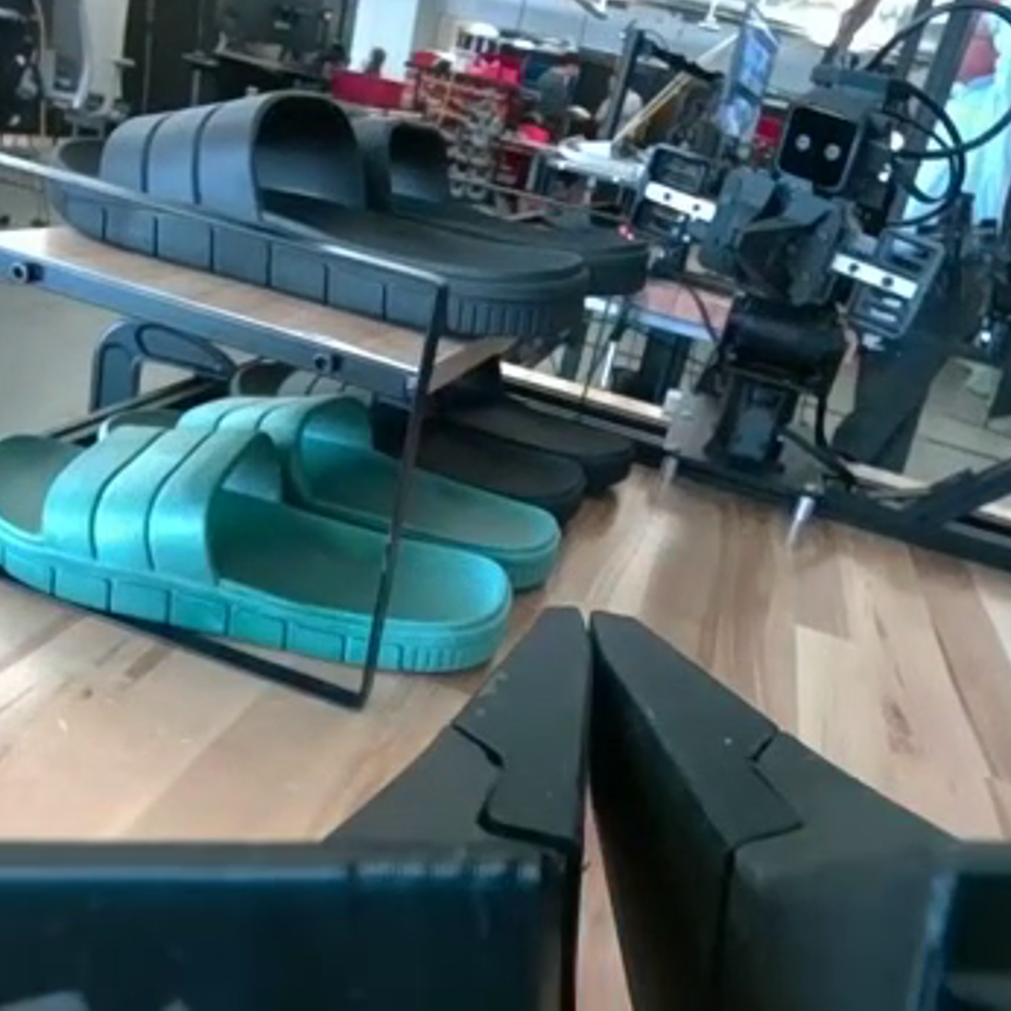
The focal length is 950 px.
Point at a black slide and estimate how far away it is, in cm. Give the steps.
Position in the image: (252, 159)
Edge pixels: (107, 140), (586, 273)
Size in pixels = sqrt((586 - 107)^2 + (273 - 140)^2) = 497 px
Physical size ≈ 21.2 cm
Distance from the camera = focal length * physical size / size in pixels = 950 * 21.2 / 497 = 40.5 cm
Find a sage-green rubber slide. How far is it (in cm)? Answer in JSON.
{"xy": [141, 524], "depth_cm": 39.4}
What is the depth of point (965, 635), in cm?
57.1
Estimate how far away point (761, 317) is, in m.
0.654
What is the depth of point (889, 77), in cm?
58.5
